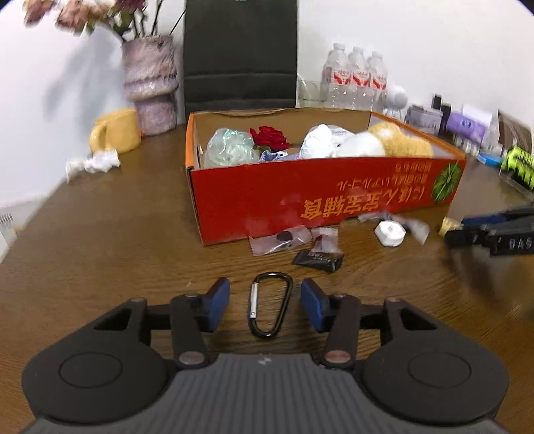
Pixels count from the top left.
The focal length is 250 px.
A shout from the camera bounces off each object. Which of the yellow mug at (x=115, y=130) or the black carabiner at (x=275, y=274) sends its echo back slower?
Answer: the yellow mug
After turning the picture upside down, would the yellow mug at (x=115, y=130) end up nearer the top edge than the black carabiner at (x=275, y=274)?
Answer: no
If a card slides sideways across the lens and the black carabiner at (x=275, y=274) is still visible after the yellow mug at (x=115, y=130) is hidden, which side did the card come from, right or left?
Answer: left
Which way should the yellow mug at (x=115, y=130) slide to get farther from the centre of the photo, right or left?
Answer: left
